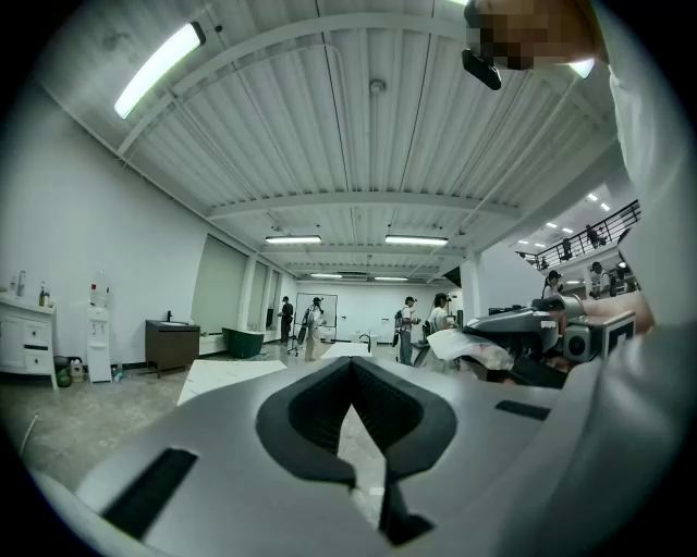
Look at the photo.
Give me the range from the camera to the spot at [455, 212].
2.53 metres
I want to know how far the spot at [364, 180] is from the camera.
2.07 metres
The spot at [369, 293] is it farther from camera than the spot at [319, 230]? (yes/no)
yes
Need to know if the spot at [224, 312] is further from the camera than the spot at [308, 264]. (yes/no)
no
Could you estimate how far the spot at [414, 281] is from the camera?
5.40 metres
